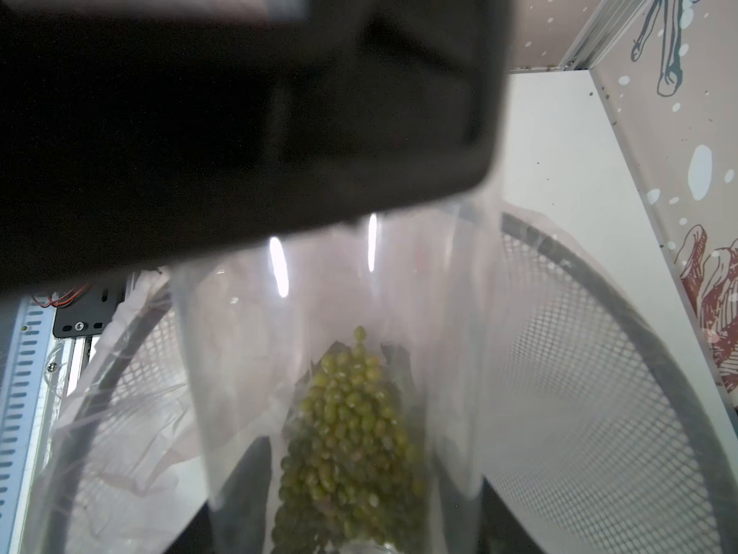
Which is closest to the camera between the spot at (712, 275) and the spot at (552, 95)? spot at (712, 275)
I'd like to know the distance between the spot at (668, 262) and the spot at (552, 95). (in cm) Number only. 29.3
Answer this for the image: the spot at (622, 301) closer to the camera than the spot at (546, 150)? yes
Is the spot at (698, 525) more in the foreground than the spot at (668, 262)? yes
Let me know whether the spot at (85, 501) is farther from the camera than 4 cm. yes
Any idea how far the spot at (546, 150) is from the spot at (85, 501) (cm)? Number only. 58.9
